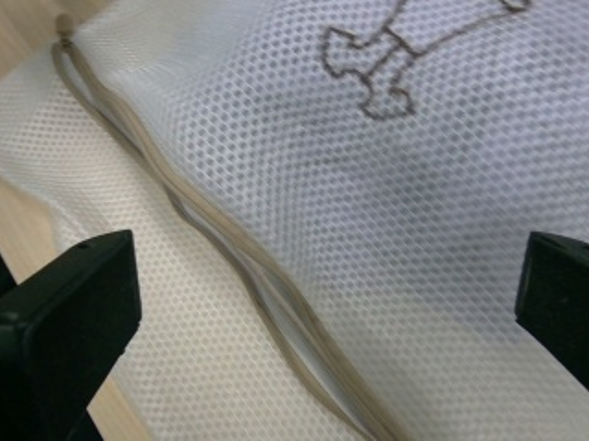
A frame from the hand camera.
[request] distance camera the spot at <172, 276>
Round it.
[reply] approximately 20 centimetres
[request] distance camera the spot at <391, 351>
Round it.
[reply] approximately 18 centimetres
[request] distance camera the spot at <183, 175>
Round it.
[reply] approximately 20 centimetres
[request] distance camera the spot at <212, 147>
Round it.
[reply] approximately 20 centimetres
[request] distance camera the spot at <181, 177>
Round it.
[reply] approximately 20 centimetres
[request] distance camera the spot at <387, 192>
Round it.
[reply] approximately 19 centimetres
